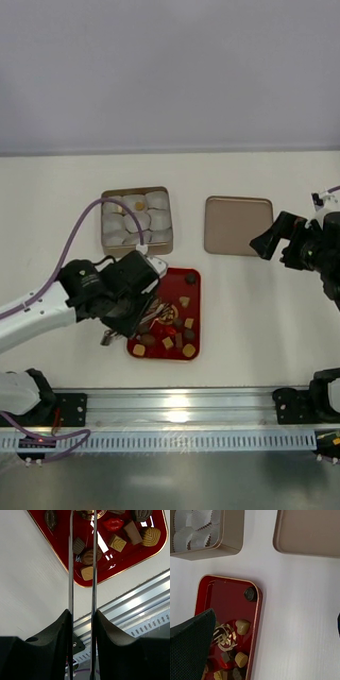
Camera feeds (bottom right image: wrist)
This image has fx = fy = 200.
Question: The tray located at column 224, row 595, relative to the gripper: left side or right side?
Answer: left

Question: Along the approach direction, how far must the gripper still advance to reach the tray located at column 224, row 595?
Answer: about 7.0 in

